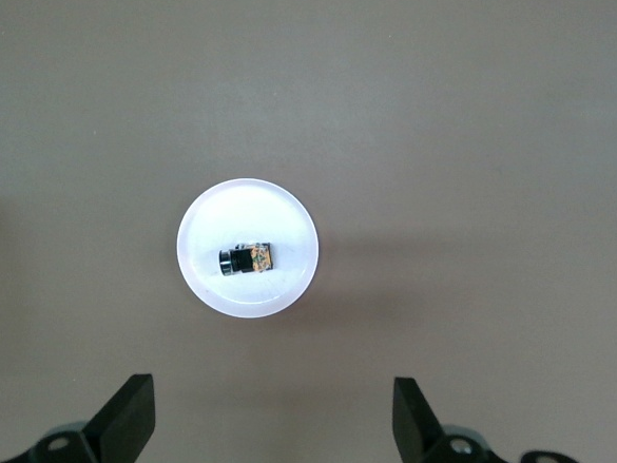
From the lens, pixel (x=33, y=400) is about 58 centimeters away.
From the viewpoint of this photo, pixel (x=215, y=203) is 54 centimeters away.
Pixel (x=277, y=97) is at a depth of 53 centimeters.
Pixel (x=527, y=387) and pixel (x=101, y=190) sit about 65 centimeters from each other.
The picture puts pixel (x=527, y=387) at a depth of 58 centimeters.
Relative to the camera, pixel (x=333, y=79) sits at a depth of 52 centimeters.
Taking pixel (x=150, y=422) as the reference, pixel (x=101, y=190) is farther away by 40 centimeters.
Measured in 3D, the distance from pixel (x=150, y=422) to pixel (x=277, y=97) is 45 centimeters.
